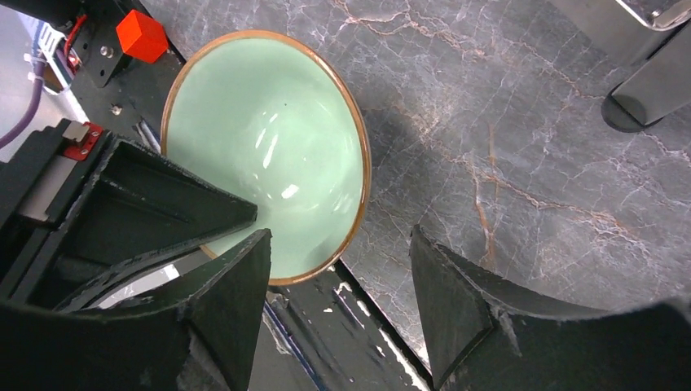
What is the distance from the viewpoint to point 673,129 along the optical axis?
0.155 m

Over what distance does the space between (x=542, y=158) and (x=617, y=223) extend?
0.145ft

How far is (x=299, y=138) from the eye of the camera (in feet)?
0.632

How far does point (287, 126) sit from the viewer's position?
7.58 inches

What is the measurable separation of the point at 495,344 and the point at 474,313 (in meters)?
0.010

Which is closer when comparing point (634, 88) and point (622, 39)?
point (622, 39)

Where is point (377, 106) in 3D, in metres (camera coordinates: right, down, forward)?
(0.021, -0.055, 0.215)

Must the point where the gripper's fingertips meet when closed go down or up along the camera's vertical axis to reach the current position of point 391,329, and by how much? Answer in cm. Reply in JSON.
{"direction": "down", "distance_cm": 6.3}

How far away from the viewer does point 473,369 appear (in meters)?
0.078

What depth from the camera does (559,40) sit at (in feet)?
0.570

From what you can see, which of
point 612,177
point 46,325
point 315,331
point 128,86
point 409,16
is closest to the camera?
point 46,325

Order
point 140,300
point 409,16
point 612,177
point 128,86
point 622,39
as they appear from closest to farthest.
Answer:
point 140,300 → point 622,39 → point 612,177 → point 409,16 → point 128,86

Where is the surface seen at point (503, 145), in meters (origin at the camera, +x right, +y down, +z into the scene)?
(0.084, -0.027, 0.184)

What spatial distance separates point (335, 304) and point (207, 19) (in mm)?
239

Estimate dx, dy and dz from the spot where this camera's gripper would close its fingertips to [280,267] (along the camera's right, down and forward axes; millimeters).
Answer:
(-31, 20, 34)

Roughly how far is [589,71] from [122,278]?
0.242m

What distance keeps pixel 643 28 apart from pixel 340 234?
12.5 centimetres

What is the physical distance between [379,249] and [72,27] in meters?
0.366

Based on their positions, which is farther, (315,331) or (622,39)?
(315,331)

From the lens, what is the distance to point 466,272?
0.095 m

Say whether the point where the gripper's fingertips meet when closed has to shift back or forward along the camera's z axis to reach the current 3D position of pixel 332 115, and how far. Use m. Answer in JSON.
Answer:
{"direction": "forward", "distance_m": 0.019}

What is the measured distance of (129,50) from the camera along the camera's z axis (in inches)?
11.15

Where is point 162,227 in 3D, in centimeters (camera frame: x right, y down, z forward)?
(-8.9, 1.5, 17.3)

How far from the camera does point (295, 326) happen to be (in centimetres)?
23.7

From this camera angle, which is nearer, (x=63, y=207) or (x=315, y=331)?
(x=63, y=207)

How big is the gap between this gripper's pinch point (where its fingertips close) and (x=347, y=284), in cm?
8.2

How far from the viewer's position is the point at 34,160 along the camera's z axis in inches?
5.50
